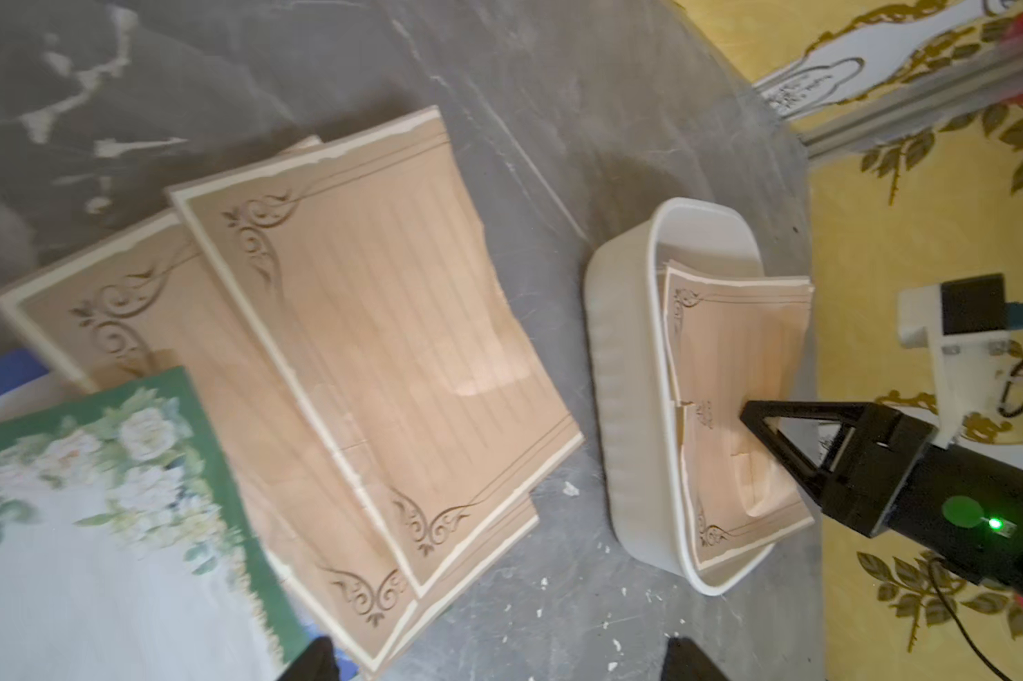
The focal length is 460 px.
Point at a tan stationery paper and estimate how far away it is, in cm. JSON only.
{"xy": [336, 234], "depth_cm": 20.5}
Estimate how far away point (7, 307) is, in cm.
13.7
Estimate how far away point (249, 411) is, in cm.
18.2
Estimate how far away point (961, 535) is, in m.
0.22
